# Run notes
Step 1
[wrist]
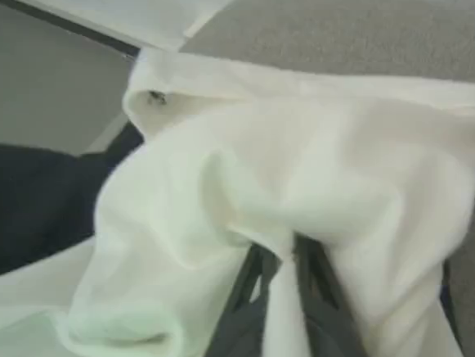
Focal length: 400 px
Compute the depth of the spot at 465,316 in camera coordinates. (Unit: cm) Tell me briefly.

Close to 16.4 centimetres.

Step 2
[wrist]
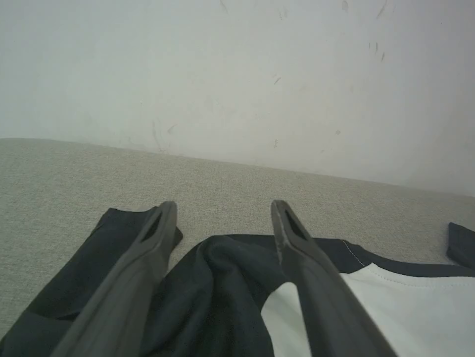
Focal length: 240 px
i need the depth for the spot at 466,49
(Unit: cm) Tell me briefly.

43.1 centimetres or so.

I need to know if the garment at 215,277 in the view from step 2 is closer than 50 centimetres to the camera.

Yes

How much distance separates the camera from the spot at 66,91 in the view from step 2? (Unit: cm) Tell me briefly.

Close to 48.0 centimetres.

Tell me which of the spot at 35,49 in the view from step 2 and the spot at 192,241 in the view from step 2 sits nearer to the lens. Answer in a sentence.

Pretty sure it's the spot at 192,241 in the view from step 2.

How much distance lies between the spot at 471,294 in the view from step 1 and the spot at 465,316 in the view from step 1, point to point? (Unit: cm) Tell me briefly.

1.1 centimetres or so.

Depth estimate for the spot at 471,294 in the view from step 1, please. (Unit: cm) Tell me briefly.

Depth: 16.9 centimetres.

